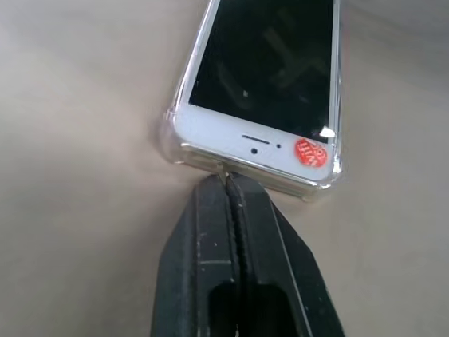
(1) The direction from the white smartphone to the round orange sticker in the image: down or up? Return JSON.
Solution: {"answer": "down"}
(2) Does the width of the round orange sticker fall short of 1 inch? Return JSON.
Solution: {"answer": true}
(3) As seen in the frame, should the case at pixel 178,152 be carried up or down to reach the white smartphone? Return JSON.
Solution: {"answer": "up"}
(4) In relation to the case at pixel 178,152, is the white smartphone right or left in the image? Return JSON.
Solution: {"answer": "right"}
